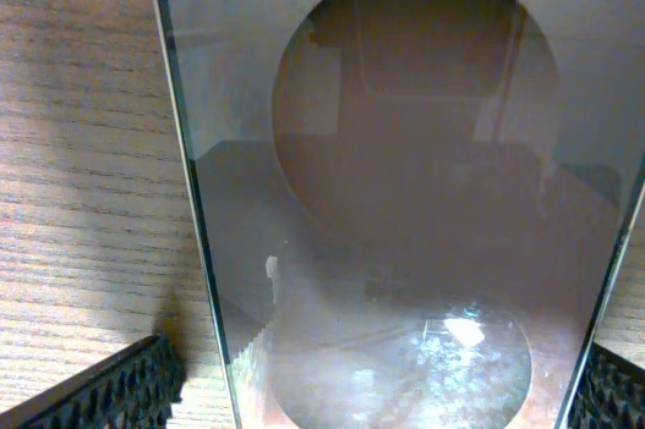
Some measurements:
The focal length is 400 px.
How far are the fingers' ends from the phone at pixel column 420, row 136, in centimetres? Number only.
5.7
